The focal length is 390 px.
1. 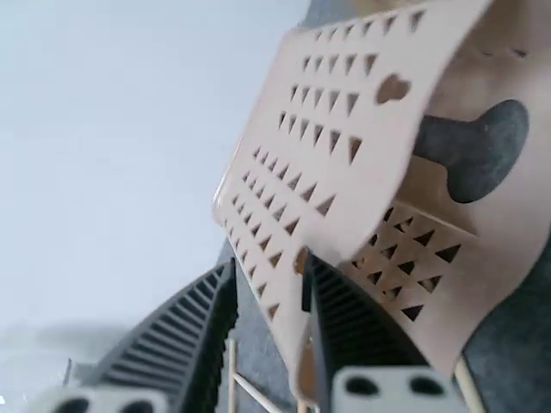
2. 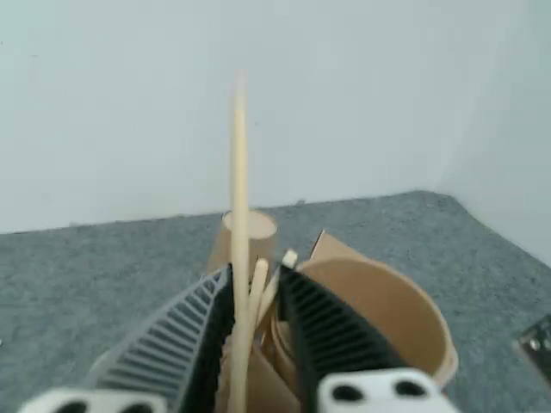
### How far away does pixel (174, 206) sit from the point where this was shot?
I'd estimate 527 mm.

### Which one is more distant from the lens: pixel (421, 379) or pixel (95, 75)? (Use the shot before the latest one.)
Looks like pixel (95, 75).

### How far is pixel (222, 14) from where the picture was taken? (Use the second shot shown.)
Pixel (222, 14) sits about 425 mm away.

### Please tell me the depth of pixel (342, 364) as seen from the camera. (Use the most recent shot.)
About 84 mm from the camera.

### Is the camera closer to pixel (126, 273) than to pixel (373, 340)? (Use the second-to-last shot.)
No

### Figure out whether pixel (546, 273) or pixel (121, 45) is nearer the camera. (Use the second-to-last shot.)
That would be pixel (546, 273).

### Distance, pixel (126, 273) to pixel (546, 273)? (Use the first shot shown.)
approx 534 mm

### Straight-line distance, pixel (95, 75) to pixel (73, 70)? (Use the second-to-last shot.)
Estimated: 24 mm.

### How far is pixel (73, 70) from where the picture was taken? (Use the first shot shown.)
Close to 454 mm.

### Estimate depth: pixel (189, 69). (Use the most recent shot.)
It's roughly 440 mm from the lens.

